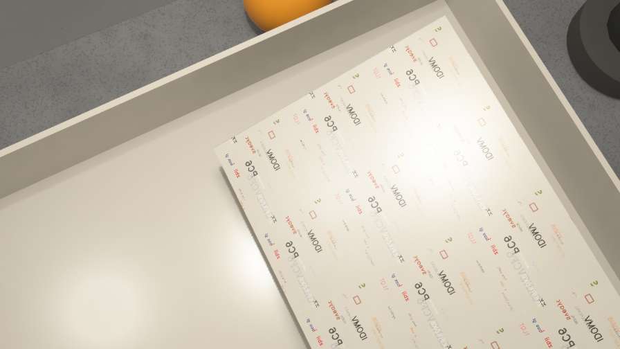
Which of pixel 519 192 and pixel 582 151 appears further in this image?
pixel 582 151

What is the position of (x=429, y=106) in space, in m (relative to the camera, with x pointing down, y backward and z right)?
(-0.049, -0.450, 0.087)

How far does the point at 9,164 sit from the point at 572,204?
1.512 ft

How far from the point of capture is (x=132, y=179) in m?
0.525

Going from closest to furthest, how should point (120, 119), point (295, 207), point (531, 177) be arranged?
point (531, 177), point (295, 207), point (120, 119)

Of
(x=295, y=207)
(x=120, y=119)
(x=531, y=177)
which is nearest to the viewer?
(x=531, y=177)

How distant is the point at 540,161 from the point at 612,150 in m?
0.069

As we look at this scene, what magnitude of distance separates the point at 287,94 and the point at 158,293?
20.3cm

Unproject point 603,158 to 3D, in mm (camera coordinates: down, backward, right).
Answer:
(-12, -465, 222)

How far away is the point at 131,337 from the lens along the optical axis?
0.492 m

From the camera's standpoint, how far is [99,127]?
1.589 ft

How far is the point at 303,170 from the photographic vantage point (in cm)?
46.3

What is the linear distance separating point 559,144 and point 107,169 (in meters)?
0.380

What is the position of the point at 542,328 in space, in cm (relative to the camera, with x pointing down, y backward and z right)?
(10.4, -41.4, 15.6)

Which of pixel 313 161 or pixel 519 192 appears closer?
pixel 519 192

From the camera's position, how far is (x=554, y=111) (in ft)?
1.611

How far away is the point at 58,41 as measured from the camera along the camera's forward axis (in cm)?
109.2

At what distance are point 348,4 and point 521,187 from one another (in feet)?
0.653

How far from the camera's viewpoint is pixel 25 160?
1.565 feet

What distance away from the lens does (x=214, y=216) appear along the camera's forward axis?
519 millimetres

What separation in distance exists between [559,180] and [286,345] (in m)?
0.271

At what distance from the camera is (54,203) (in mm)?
518
